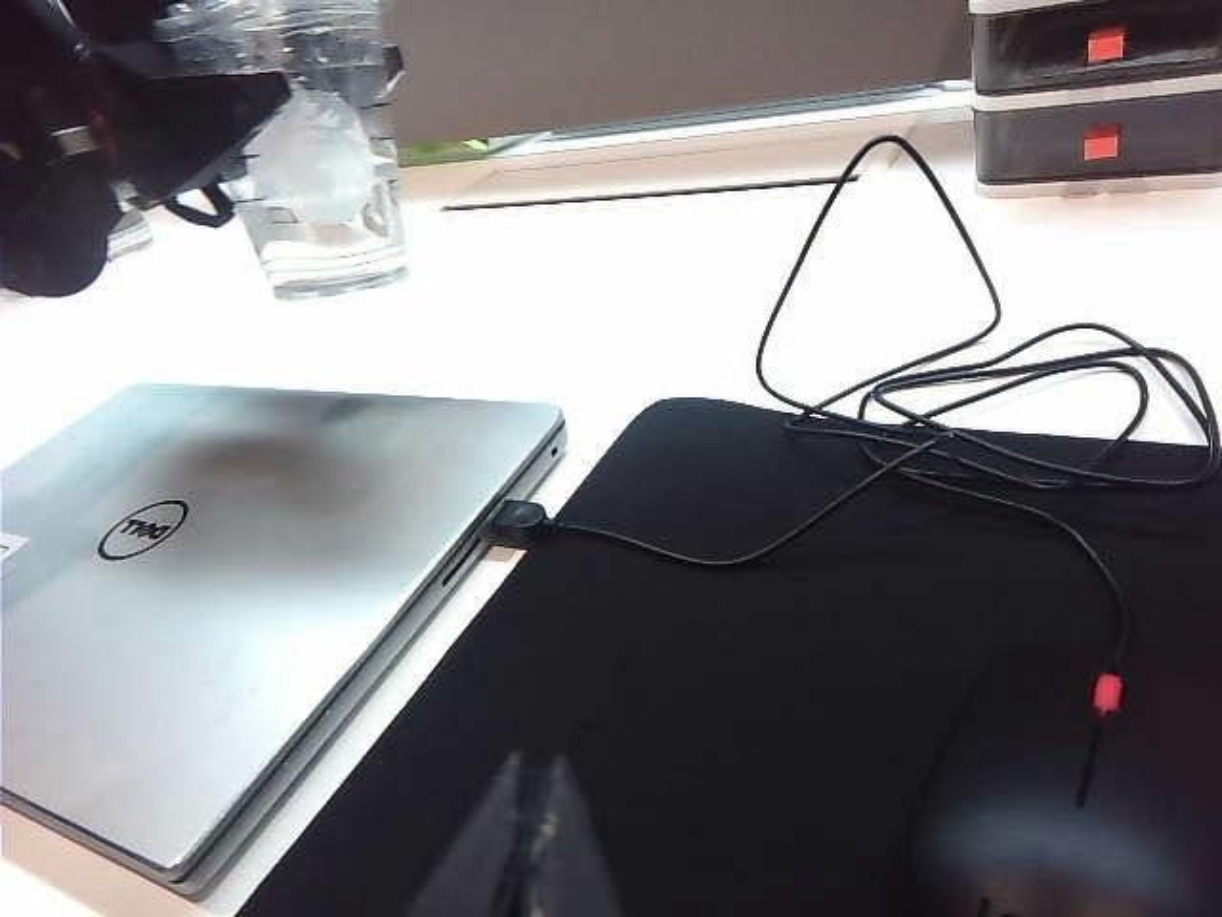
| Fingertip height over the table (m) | 0.132 |
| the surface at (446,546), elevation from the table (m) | 0.022 |
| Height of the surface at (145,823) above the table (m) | 0.021 |
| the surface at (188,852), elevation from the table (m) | 0.020 |
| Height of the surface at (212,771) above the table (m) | 0.021 |
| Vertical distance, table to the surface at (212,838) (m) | 0.019 |
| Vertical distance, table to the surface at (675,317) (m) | 0.000 |
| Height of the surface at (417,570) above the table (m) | 0.022 |
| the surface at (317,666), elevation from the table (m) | 0.021 |
